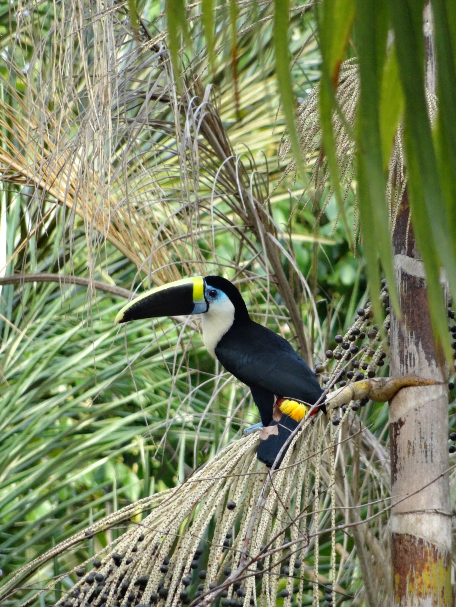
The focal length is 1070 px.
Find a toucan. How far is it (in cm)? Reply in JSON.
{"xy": [240, 353], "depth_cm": 189.5}
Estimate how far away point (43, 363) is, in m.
2.31
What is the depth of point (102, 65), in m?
1.62
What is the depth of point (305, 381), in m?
1.80
